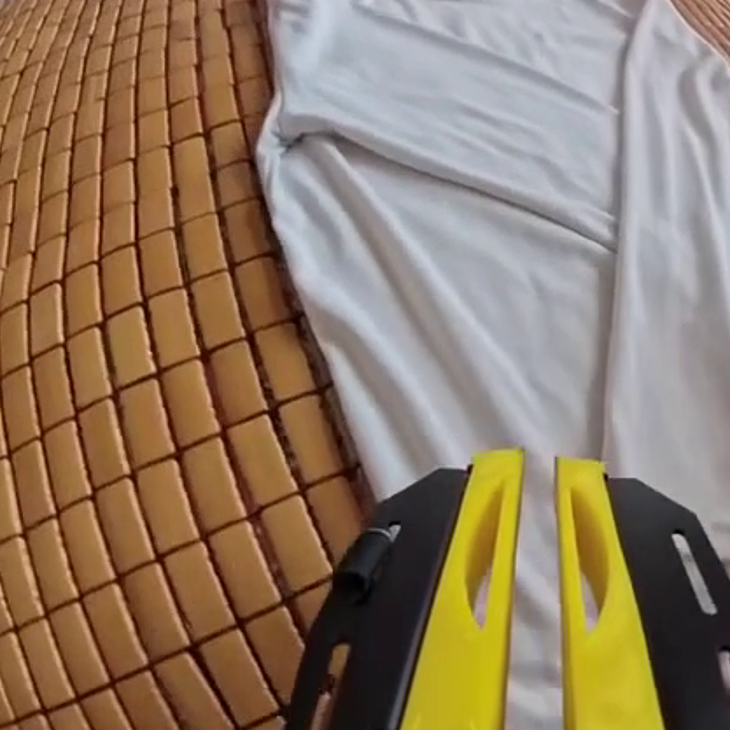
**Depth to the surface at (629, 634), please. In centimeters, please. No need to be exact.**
That's 6 cm.

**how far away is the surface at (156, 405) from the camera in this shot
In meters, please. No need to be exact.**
Its depth is about 0.26 m.

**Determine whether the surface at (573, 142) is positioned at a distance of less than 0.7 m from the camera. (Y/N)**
Y

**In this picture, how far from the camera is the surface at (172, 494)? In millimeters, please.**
Approximately 238 mm.

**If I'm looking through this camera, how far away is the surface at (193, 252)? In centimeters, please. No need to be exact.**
29 cm from the camera.

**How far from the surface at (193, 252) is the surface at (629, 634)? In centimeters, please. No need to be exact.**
Best guess: 29 cm.

